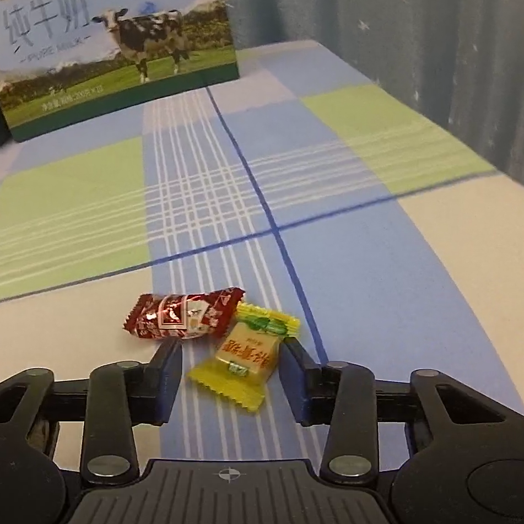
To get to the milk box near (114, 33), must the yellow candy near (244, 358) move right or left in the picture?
left
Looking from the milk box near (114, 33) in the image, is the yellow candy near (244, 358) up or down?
down
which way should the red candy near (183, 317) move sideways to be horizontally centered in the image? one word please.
right
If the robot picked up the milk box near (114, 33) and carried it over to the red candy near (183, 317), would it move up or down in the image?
down
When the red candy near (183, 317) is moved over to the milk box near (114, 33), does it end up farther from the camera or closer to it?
farther
